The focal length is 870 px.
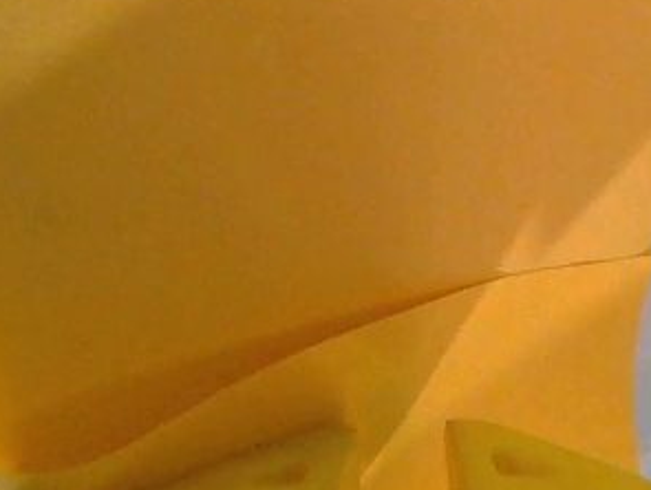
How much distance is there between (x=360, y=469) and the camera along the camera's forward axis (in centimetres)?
9.4

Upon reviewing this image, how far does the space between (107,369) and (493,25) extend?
47 mm

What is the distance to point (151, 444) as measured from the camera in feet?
0.258

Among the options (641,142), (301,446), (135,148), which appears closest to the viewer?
(135,148)

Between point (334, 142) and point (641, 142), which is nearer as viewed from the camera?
point (334, 142)

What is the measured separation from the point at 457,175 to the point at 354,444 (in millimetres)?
29

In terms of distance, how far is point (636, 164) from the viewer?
0.108 m

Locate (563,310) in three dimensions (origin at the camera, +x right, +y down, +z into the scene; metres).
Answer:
(0.030, 0.008, 0.110)

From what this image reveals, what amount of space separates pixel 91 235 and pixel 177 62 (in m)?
0.014

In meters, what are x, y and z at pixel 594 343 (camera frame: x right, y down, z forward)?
(0.037, 0.013, 0.118)

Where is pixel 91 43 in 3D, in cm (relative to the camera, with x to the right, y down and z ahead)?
(-1.6, -1.4, 5.9)

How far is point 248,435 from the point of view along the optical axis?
3.33 inches

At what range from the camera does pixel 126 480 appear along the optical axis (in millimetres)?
79

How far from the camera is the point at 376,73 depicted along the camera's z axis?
76mm

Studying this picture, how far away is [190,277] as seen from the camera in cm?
7.4

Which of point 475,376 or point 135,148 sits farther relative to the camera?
point 475,376

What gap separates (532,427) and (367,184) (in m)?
0.052

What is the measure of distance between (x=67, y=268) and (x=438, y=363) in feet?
0.150

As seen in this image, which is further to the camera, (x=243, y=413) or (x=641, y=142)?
(x=641, y=142)

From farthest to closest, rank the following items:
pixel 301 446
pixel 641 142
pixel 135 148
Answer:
pixel 641 142
pixel 301 446
pixel 135 148

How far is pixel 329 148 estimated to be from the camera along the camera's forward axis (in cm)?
7.6

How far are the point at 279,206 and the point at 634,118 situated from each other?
52 mm

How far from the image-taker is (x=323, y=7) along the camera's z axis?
0.228 feet
